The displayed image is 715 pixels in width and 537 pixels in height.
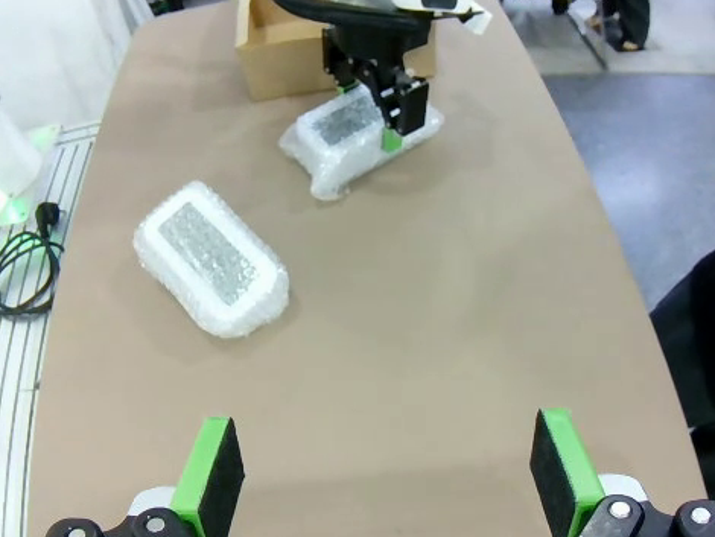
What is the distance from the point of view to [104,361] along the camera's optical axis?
0.497 m

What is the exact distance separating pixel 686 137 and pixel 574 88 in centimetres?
49.2

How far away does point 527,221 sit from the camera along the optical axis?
0.546 m

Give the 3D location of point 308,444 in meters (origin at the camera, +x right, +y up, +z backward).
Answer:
(-0.041, -0.144, -0.440)

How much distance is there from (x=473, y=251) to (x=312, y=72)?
0.312m

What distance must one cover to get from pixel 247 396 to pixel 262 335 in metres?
0.060

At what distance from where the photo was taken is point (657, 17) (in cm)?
233.9

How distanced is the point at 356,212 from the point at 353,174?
40 mm

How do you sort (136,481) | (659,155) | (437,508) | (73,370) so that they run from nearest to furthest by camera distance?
(437,508) → (136,481) → (73,370) → (659,155)

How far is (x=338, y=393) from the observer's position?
46.3 cm

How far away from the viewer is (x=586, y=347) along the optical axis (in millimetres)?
463

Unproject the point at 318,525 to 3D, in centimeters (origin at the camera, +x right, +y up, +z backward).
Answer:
(-3.1, -20.0, -40.1)

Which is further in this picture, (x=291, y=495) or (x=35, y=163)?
(x=35, y=163)

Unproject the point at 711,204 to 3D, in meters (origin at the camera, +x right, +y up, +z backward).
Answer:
(1.226, 0.224, -1.651)

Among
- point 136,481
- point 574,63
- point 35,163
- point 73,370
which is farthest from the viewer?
point 574,63

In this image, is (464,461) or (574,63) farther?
(574,63)

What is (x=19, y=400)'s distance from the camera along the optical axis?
62.2 centimetres

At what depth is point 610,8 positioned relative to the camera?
84.64 inches

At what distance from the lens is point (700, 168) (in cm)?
175.0

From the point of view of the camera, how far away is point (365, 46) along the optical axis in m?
0.481

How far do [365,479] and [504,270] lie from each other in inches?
9.23

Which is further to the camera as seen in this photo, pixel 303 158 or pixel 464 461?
pixel 303 158

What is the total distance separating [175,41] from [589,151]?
4.947 ft
